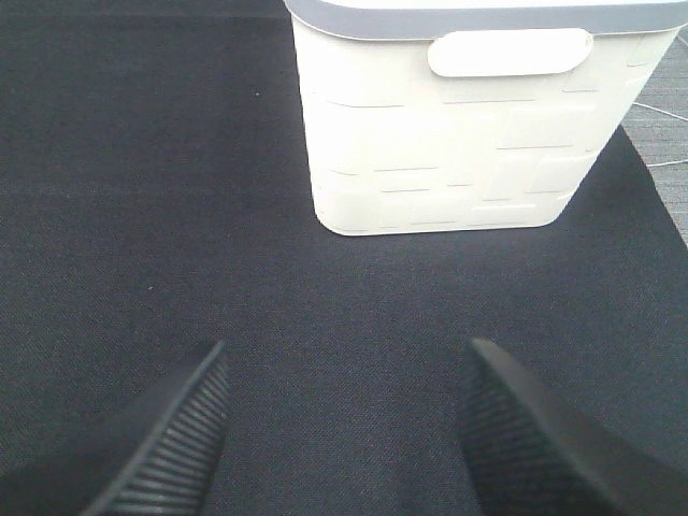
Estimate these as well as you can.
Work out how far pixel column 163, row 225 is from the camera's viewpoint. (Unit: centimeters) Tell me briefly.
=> The camera is separated from pixel column 163, row 225 by 45.5cm.
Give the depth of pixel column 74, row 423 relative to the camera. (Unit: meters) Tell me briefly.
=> From the viewpoint of this photo, pixel column 74, row 423 is 0.352m away.
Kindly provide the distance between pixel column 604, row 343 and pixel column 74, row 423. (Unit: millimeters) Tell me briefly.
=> The estimated distance from pixel column 74, row 423 to pixel column 604, row 343 is 370mm.
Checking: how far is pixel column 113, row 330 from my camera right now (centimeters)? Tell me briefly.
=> From where the picture was taken, pixel column 113, row 330 is about 39.3cm away.
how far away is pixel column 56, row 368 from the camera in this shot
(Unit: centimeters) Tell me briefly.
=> Measured from the camera, pixel column 56, row 368 is 37.4cm away.
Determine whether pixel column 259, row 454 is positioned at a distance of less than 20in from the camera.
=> yes
